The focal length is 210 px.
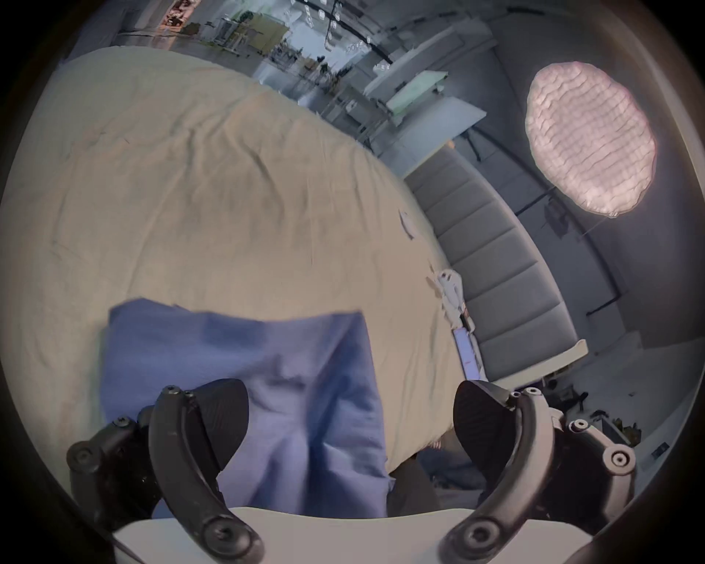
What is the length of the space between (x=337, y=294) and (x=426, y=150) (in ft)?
9.673

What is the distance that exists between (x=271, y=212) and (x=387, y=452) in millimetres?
333

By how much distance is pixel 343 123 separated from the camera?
355.6cm

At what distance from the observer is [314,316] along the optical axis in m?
0.220

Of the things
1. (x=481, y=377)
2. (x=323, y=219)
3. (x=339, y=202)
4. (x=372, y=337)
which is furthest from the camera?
(x=481, y=377)

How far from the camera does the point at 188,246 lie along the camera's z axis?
5.86 inches

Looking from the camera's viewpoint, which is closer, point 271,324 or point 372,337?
point 271,324

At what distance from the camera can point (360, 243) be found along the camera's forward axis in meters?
0.377

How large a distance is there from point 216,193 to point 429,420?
43.1cm

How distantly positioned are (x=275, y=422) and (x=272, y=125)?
0.546 m

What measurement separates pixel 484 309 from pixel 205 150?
0.870 meters

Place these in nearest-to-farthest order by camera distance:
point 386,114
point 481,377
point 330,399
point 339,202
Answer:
1. point 330,399
2. point 339,202
3. point 481,377
4. point 386,114

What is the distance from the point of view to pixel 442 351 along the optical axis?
1.358 ft

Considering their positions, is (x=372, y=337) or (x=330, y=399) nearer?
(x=330, y=399)

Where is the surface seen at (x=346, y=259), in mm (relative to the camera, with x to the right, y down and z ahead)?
(-10, -36, 321)

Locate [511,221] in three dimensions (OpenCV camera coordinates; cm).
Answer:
(61.2, -23.7, 63.7)

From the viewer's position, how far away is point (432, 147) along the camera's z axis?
7.503ft

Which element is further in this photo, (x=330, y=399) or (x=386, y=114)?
(x=386, y=114)

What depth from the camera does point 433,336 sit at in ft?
1.353

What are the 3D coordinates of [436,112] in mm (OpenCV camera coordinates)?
(1324, -2697, 2412)

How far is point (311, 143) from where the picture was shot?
463 mm

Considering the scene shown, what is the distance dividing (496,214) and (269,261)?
2.790 ft

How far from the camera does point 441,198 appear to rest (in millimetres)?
889
